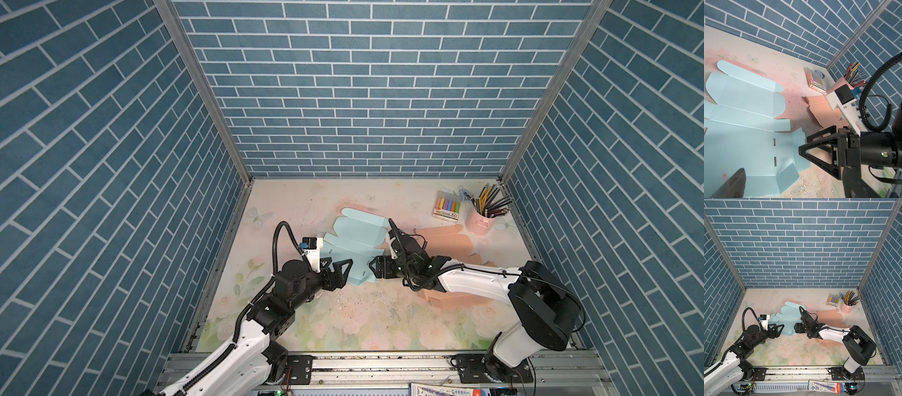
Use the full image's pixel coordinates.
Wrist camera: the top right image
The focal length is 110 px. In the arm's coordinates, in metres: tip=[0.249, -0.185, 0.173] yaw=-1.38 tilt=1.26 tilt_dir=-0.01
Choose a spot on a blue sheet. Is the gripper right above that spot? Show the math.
Blue sheet: at (735, 137)
Going straight down, the gripper lands at: (741, 196)
Gap right in the picture: about -0.042 m
Gap up in the picture: about 0.097 m
Picture right, in the arm's axes = (cos(yaw), sin(yaw)) = (cos(-1.38), sin(-1.38)) = (0.190, -0.982)
Picture up, in the arm's axes = (-sin(yaw), cos(yaw)) = (0.982, 0.190)
Move = gap right * picture right + gap up * picture up = -0.042 * (0.190, -0.982) + 0.097 * (0.982, 0.190) = (0.087, 0.060) m
Target = tip + move = (0.249, -0.185) + (0.087, 0.060) = (0.336, -0.125) m
Length of the move = sqrt(0.087^2 + 0.060^2) = 0.106 m
Lined up (within 0.02 m)? 0.106 >= 0.02, so no
